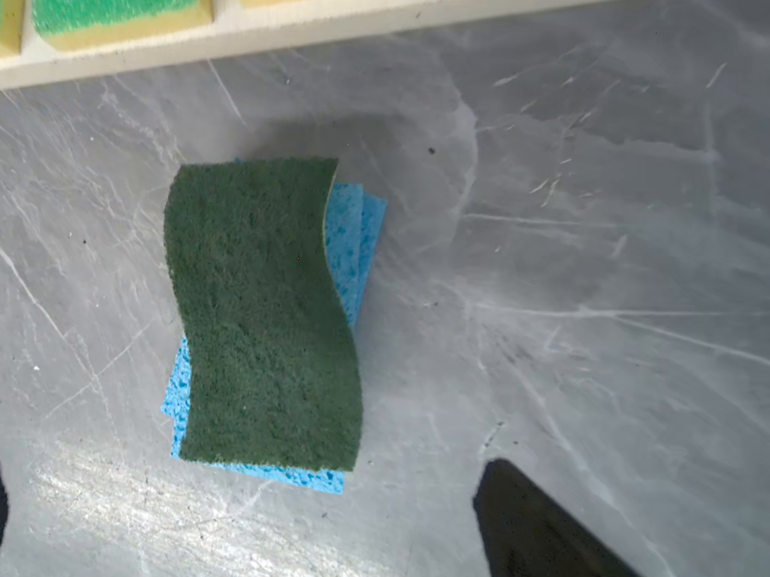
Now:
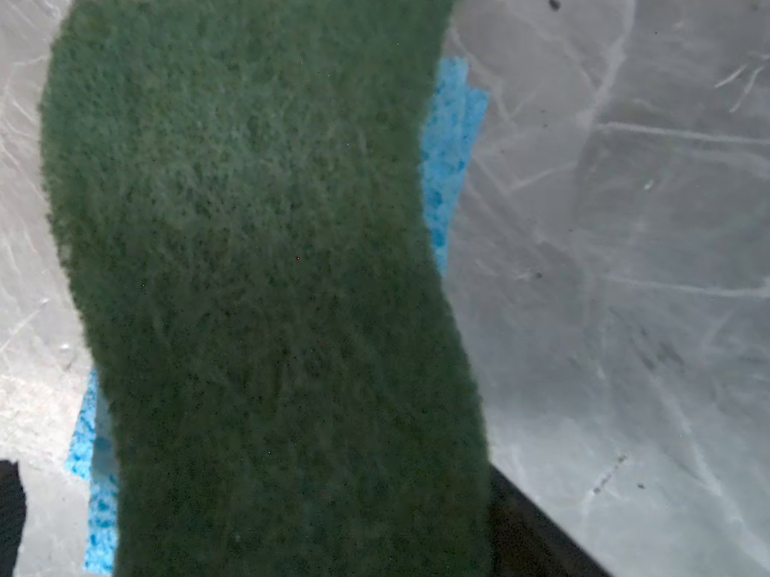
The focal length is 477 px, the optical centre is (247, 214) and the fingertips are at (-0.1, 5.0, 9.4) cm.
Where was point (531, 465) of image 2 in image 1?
[441, 427]
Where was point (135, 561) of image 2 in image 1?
[197, 416]
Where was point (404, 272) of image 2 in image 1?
[315, 278]
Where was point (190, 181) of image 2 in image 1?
[225, 241]
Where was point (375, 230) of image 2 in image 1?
[302, 260]
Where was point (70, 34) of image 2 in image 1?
[177, 181]
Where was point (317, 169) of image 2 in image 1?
[278, 234]
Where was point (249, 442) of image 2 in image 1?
[249, 358]
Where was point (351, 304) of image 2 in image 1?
[293, 294]
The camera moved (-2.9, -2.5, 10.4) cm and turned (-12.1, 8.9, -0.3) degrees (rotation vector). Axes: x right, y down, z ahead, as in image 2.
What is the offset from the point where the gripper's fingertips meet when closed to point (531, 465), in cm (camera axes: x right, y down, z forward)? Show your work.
In image 1: (441, 427)
Lens distortion: small
Corrected for the turn = (441, 427) rotated by (12.1, -8.9, 0.3) degrees = (349, 309)
Disparity in x = 349 - 531 = -182 px
Pixels from centre = 349 - 247 = 102 px
Depth = (focal length * move right - pixels from centre * move ahead) / disparity = (477 * (-2.9) - 102 * 10.4) / (-182) = (-1383.3 - 1060.8) / (-182) = -2444.1 / (-182) = 13.4 cm
Right of the camera ≈ 8.0 cm
Down from the camera ≈ 6.6 cm
From the fingertips = (right, down, depth) - fingertips = (8.0, 6.6, 13.4) - (-0.1, 5.0, 9.4) = (8.1, 1.6, 4.0) cm
Is that point where the fingertips would close? no
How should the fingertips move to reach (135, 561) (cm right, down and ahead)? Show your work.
In image 1: (197, 416)
Lens distortion: small
Corrected for the turn = (197, 416) rotated by (12.1, -8.9, 0.3) degrees = (125, 309)
Disparity in y = 309 - 561 = -252 px
Pixels from centre = 309 - 214 = 95 px
Depth = (focal length * move down - pixels from centre * move ahead) / disparity = (477 * (-2.5) - 95 * 10.4) / (-252) = (-1192.5 - 988) / (-252) = -2180.5 / (-252) = 8.7 cm
Right of the camera ≈ -2.0 cm
Down from the camera ≈ 5.9 cm
From the fingertips = (right, down, depth) - fingertips = (-2.0, 5.9, 8.7) - (-0.1, 5.0, 9.4) = (-1.9, 0.9, -0.7) cm
Is that point where the fingertips would close? yes
